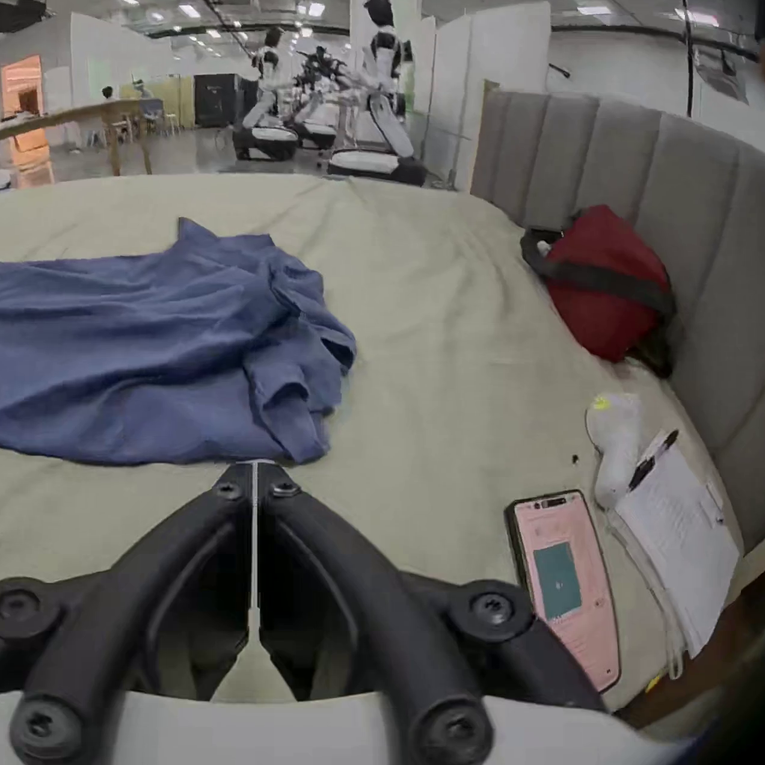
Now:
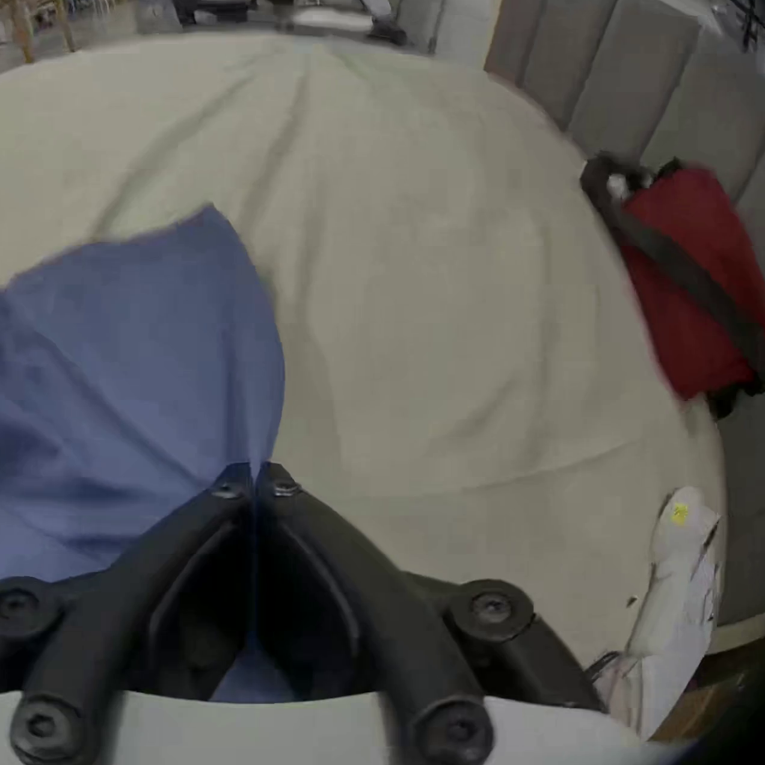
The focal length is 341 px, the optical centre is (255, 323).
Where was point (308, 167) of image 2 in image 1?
[326, 248]
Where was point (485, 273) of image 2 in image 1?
[419, 290]
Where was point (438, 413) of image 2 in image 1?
[383, 333]
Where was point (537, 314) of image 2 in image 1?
[452, 307]
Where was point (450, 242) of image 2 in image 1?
[400, 278]
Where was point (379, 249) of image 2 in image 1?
[358, 279]
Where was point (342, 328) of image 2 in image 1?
[336, 303]
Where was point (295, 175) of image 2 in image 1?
[319, 251]
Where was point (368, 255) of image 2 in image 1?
[352, 281]
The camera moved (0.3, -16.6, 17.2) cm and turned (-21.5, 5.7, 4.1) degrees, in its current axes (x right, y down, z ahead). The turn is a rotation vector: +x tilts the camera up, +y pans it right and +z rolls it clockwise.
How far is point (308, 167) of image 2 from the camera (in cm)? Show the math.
In image 1: (326, 248)
Lens distortion: too large to triangulate
Depth: about 24.3 cm
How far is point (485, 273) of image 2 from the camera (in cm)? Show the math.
In image 1: (419, 290)
Lens distortion: too large to triangulate
Depth: about 19.4 cm
